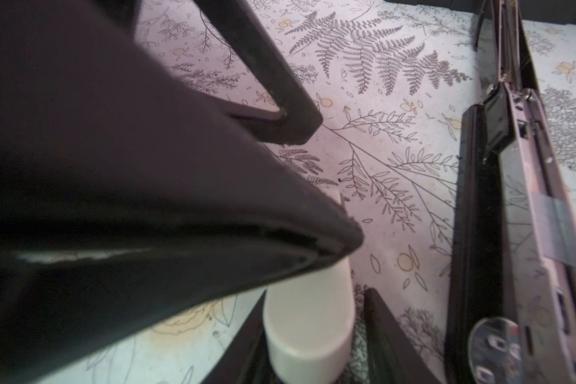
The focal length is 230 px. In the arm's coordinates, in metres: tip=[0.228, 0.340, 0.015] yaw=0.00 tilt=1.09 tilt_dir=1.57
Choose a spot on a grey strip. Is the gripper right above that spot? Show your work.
Grey strip: at (557, 231)
Where the gripper would land: (317, 305)
Error right in the picture ≈ 0.087 m
Error up in the picture ≈ 0.018 m
Picture right, in the arm's axes = (cos(yaw), sin(yaw)) = (cos(0.00), sin(0.00)) = (1.000, 0.000)
Picture up, in the arm's axes = (-sin(yaw), cos(yaw)) = (0.000, 1.000)
Move = error right · picture right + error up · picture up = 0.087 · (1.000, 0.000) + 0.018 · (0.000, 1.000) = (0.087, 0.018) m
Goal = tip + move = (0.228, 0.340) + (0.087, 0.018) = (0.315, 0.358) m
Length of the move = √(0.087² + 0.018²) = 0.089 m
Lined up (within 0.02 m)? 0.089 ≥ 0.02, so no
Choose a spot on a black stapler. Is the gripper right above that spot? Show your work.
Black stapler: at (510, 169)
Where the gripper would land: (317, 305)
Error right in the picture ≈ 0.090 m
Error up in the picture ≈ 0.049 m
Picture right, in the arm's axes = (cos(yaw), sin(yaw)) = (cos(0.00), sin(0.00)) = (1.000, 0.000)
Picture up, in the arm's axes = (-sin(yaw), cos(yaw)) = (0.000, 1.000)
Move = error right · picture right + error up · picture up = 0.090 · (1.000, 0.000) + 0.049 · (0.000, 1.000) = (0.090, 0.049) m
Goal = tip + move = (0.228, 0.340) + (0.090, 0.049) = (0.318, 0.389) m
Length of the move = √(0.090² + 0.049²) = 0.102 m
Lined up (within 0.02 m)? 0.102 ≥ 0.02, so no
